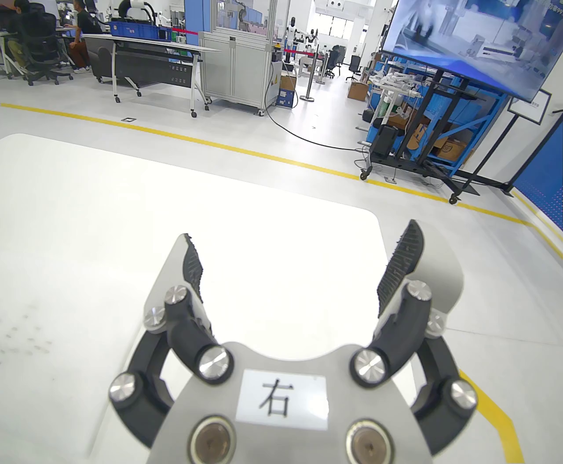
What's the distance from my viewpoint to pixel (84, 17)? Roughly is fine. 2.73 m
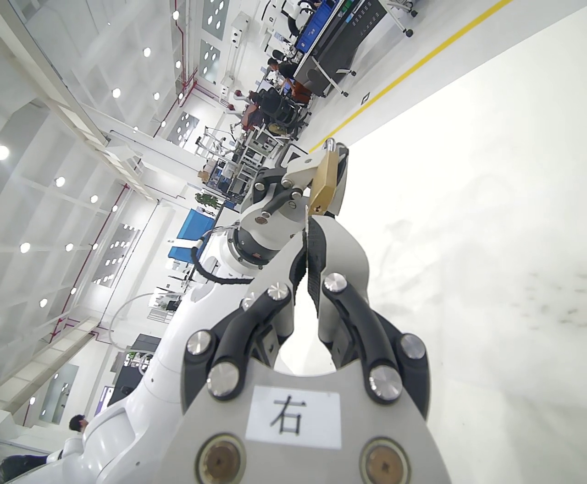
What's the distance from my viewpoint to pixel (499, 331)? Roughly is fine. 0.20 m
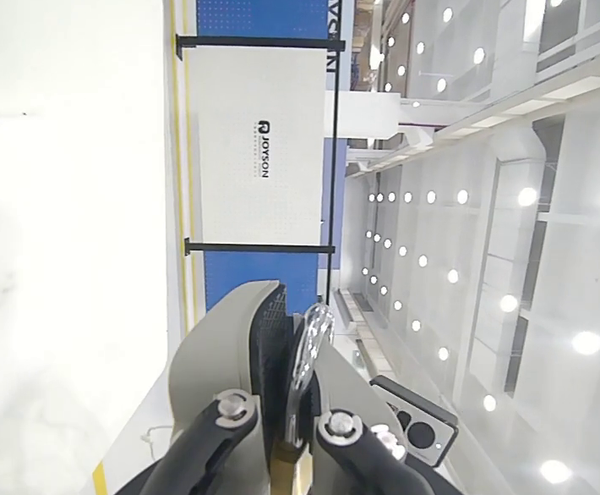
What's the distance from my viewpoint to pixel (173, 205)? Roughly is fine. 3.02 m
